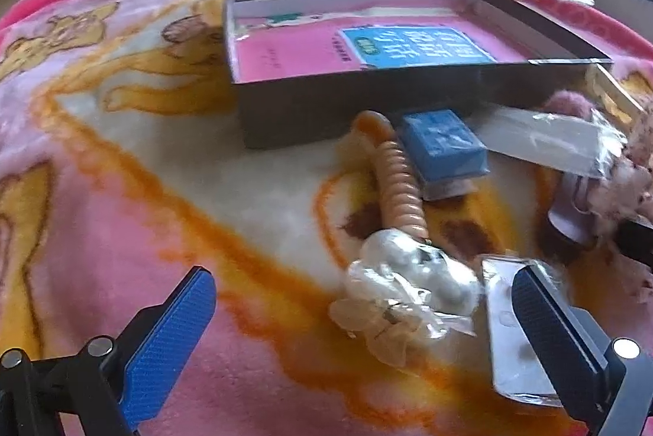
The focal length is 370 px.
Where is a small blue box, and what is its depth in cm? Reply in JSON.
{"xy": [442, 148], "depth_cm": 16.0}
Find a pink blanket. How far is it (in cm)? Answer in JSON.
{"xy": [81, 164], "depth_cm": 15.9}
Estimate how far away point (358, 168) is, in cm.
18.5
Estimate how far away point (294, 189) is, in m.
0.17
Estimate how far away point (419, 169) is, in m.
0.17
